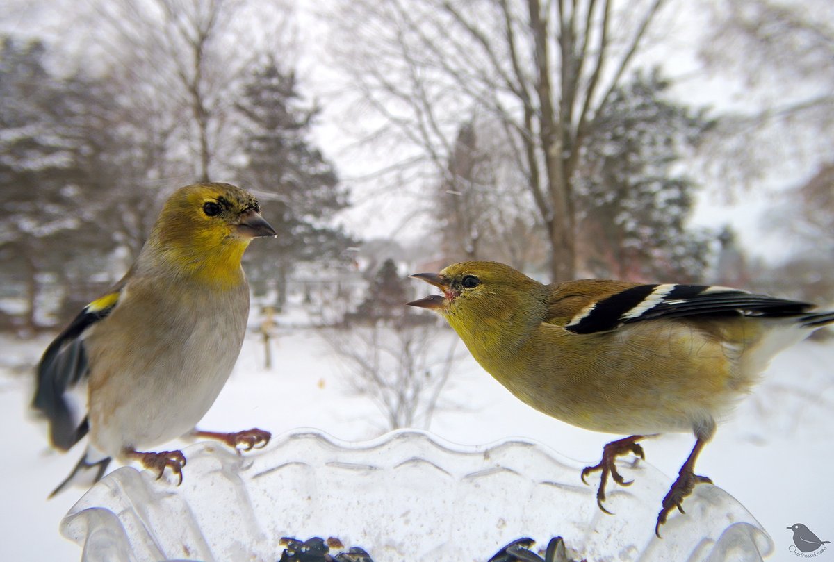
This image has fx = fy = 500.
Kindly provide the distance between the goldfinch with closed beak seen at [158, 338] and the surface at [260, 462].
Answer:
My estimate is 0.065 m.
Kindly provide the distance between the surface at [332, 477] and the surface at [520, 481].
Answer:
My estimate is 0.070 m.
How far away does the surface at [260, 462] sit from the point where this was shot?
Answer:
About 0.185 m from the camera.
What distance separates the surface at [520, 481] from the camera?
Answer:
About 0.187 m.
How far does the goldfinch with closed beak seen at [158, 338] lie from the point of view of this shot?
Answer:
I'd estimate 0.148 m.
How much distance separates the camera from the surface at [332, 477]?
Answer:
0.189 m or so.
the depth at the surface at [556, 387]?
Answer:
Roughly 0.151 m.
